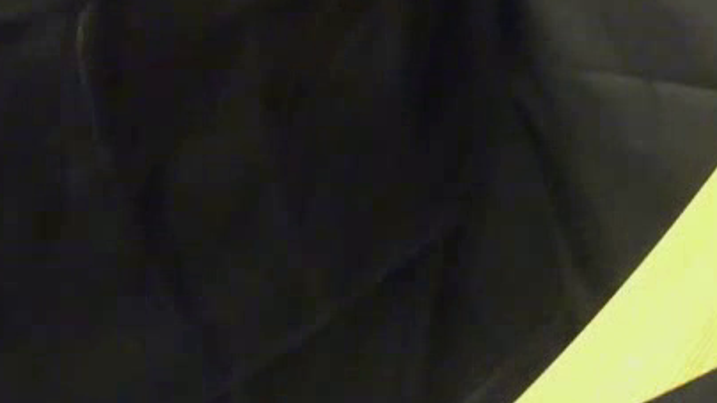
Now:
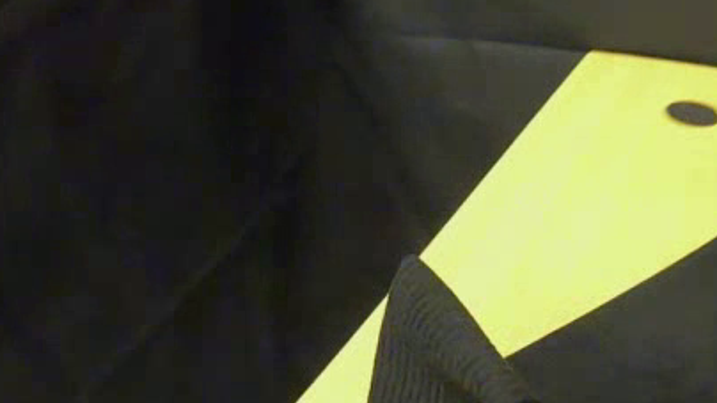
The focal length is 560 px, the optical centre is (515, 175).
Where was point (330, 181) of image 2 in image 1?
[502, 208]
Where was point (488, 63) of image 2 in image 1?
[669, 104]
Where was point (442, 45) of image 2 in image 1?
[626, 82]
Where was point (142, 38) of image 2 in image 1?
[356, 41]
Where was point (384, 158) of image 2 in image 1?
[553, 190]
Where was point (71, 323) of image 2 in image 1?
[241, 310]
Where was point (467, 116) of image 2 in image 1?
[644, 153]
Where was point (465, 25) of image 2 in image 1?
[651, 64]
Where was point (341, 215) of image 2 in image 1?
[507, 242]
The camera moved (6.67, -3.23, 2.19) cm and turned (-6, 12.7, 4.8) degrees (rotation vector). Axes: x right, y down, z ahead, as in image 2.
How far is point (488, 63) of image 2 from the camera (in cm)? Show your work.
Same point in image 1: (669, 104)
Lens distortion: too large to triangulate
Depth ≈ 71.1 cm
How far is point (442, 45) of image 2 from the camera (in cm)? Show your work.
Same point in image 1: (626, 82)
Lens distortion: too large to triangulate
Depth ≈ 71.7 cm
